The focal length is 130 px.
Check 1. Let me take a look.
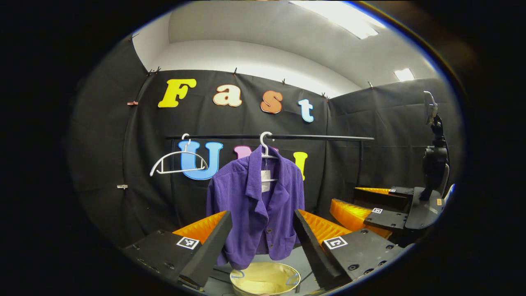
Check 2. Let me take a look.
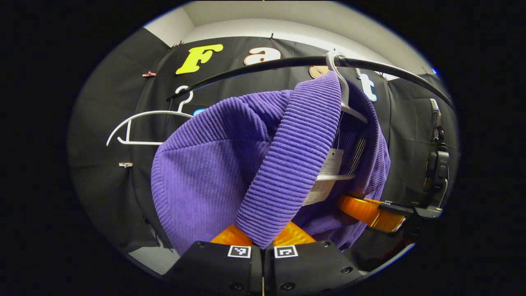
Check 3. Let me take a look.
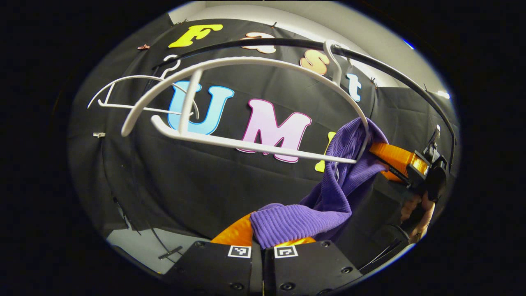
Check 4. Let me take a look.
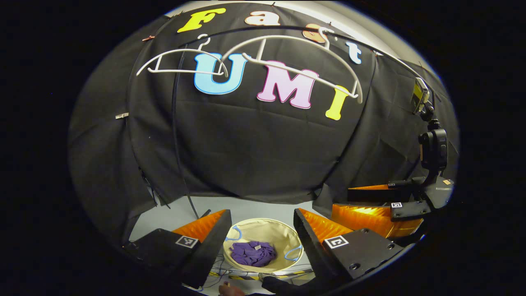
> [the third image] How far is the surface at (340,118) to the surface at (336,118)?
Around 3.8 cm
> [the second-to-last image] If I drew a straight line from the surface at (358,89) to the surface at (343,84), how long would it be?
Around 14.4 cm
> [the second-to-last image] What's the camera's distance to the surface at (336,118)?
Around 66.1 cm
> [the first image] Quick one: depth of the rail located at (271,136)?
Around 46.6 cm
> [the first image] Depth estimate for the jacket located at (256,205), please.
Around 38.6 cm
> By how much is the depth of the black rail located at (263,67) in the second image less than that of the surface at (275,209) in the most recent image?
78.6 cm
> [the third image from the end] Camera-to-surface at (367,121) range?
Around 12.4 cm
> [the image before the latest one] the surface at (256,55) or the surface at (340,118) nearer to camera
The surface at (256,55)
